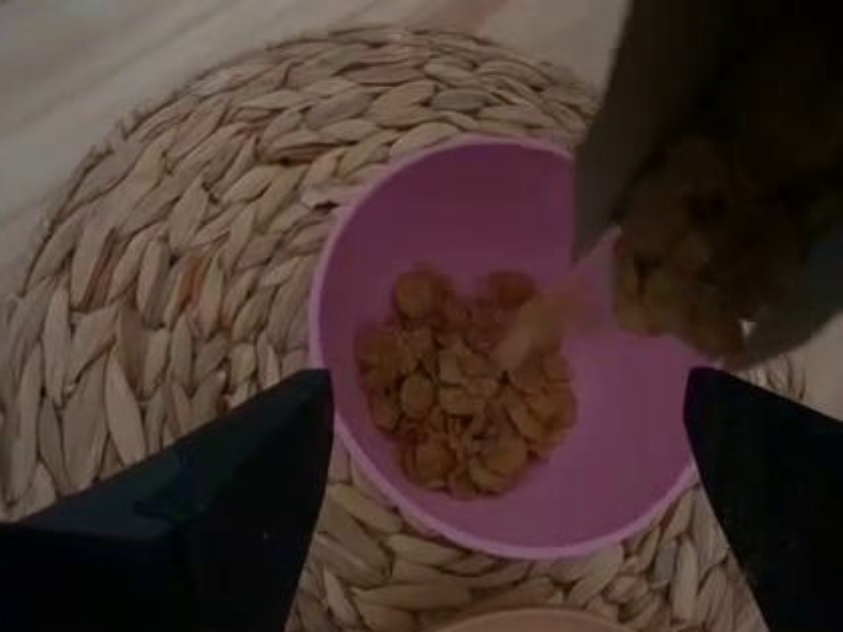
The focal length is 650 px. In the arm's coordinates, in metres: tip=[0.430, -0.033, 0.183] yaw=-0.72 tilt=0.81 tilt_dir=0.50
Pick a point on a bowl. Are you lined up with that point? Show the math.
Bowl: at (467, 212)
Spot straight below the gripper: (385, 470)
Gap right in the picture ≈ 0.034 m
Gap up in the picture ≈ 0.105 m
Picture right, in the arm's axes = (cos(yaw), sin(yaw)) = (cos(-0.72), sin(-0.72)) = (0.752, -0.659)
Picture up, in the arm's axes = (-sin(yaw), cos(yaw)) = (0.659, 0.752)
Move = gap right × picture right + gap up × picture up = 0.034 × (0.752, -0.659) + 0.105 × (0.659, 0.752) = (0.095, 0.057) m
Goal = tip + move = (0.430, -0.033) + (0.095, 0.057) = (0.525, 0.024) m
Length of the move = √(0.095² + 0.057²) = 0.111 m
Lined up (within 0.02 m)? 0.111 ≥ 0.02, so no
